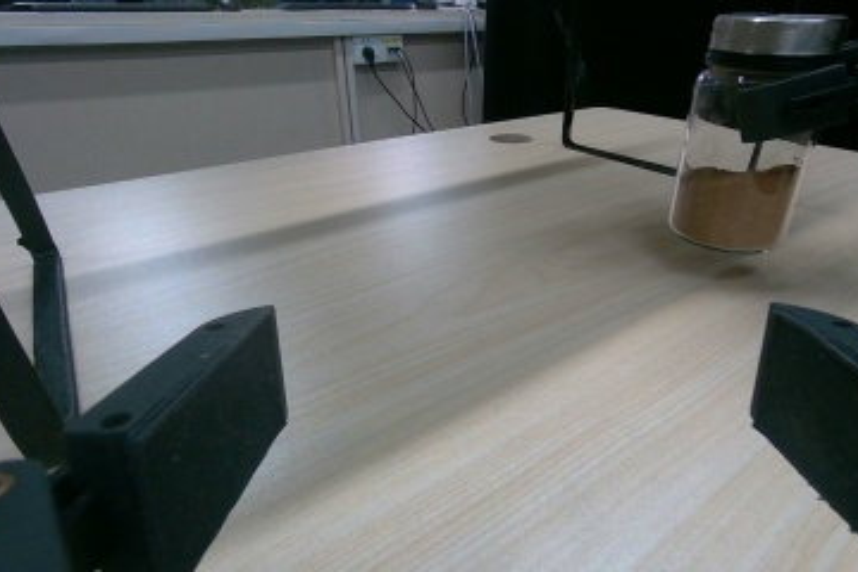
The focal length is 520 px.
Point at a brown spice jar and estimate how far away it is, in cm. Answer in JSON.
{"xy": [730, 206], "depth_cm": 25.1}
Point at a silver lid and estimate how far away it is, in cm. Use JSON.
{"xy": [756, 34], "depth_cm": 21.7}
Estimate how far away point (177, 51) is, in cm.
135.9
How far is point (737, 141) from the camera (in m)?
0.238
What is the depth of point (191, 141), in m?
1.461
